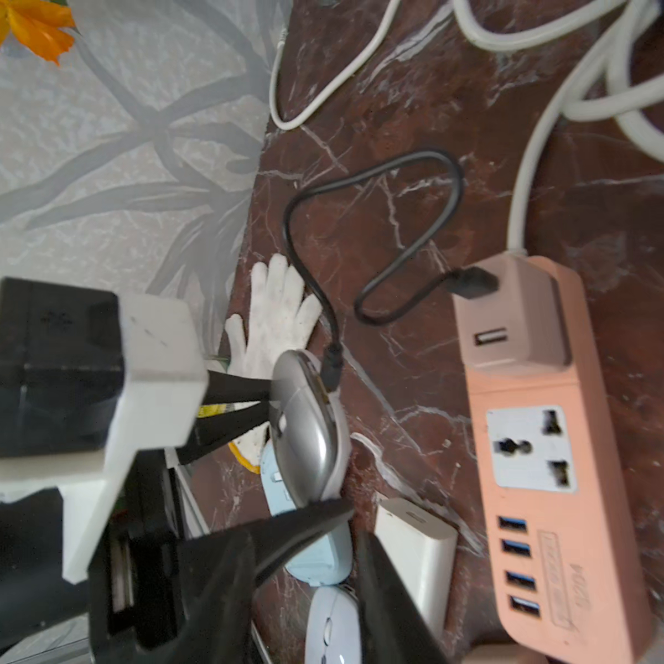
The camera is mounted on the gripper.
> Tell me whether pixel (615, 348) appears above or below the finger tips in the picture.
Above.
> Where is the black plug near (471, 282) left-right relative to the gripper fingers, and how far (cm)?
6.3 cm right.
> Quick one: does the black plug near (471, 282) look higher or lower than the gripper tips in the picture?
Higher.
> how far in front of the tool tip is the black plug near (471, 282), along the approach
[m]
0.072 m.
